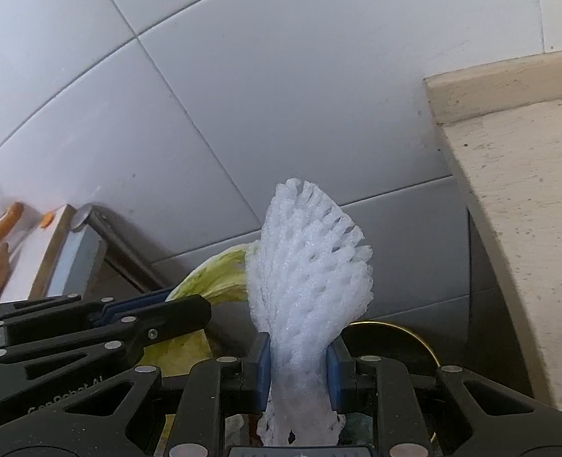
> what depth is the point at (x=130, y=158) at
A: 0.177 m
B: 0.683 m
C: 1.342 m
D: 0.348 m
D
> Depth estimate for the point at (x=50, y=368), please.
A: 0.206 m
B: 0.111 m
B
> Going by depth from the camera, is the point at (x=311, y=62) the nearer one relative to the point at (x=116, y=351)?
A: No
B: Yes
A
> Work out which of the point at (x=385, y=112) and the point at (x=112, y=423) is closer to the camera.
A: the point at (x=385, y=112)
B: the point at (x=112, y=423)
B
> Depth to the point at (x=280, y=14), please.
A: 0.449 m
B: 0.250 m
B
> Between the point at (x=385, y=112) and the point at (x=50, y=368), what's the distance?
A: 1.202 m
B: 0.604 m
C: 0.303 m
C
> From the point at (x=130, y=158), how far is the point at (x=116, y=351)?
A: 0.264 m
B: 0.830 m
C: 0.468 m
A
